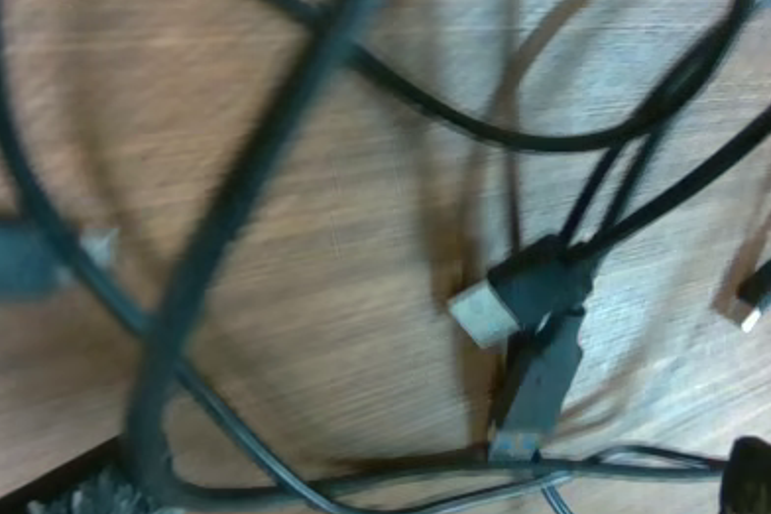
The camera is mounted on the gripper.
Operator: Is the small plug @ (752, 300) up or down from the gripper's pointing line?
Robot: down
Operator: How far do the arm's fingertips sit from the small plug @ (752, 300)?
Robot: 139 millimeters
